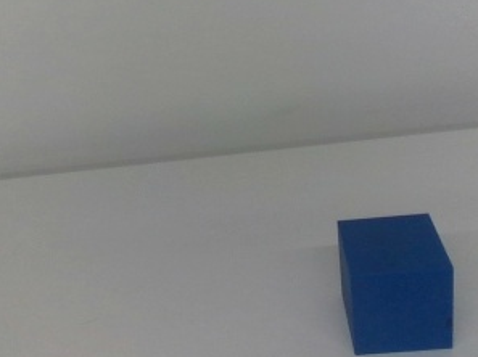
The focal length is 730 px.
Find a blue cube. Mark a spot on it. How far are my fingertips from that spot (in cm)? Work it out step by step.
Where the fingertips would meet: pixel (256, 292), depth ≈ 11.9 cm
Blue cube: pixel (395, 261), depth ≈ 35.8 cm
Ahead = object depth - fingertip depth = 35.8 - 11.9 = 23.9 cm
Right of the fingertips ≈ 7.6 cm
Down from the fingertips ≈ 4.2 cm
Total distance = √(ahead² + right² + down²) = √(23.9² + 7.6² + 4.2²) = 25.4 cm
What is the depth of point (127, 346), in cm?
40.2
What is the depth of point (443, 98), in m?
0.635
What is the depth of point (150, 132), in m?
0.641
